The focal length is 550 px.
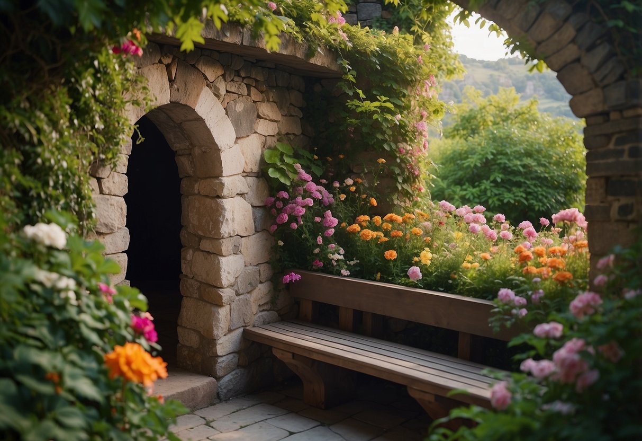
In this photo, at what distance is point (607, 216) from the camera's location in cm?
303

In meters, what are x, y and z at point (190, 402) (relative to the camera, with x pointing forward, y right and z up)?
(3.97, -0.94, -1.31)

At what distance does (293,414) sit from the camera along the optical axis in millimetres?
4066

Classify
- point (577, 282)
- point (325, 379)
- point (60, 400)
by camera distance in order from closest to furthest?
point (60, 400) < point (577, 282) < point (325, 379)

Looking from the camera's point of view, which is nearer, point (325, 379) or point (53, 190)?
point (53, 190)

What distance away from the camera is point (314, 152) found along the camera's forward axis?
5.05 meters

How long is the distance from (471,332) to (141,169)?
5124 mm

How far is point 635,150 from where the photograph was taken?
2918mm

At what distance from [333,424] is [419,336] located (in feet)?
3.20

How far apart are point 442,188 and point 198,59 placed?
6938 millimetres

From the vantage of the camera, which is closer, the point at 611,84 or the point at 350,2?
the point at 611,84

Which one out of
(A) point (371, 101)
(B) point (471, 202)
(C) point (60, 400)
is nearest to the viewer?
(C) point (60, 400)

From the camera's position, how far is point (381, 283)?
4.20 m

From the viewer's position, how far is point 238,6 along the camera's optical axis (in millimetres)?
3674

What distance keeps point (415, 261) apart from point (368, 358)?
35.3 inches

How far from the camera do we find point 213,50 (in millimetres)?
4043

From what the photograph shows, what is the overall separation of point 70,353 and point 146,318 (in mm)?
462

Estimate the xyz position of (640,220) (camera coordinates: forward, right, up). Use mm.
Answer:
(2881, 1676, 1)

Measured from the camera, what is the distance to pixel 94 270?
7.97ft

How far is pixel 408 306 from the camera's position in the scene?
400cm

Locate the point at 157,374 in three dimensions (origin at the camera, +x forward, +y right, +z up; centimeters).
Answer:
(238, -71, -67)

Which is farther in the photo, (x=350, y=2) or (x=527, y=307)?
(x=350, y=2)

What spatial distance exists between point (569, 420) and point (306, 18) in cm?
346
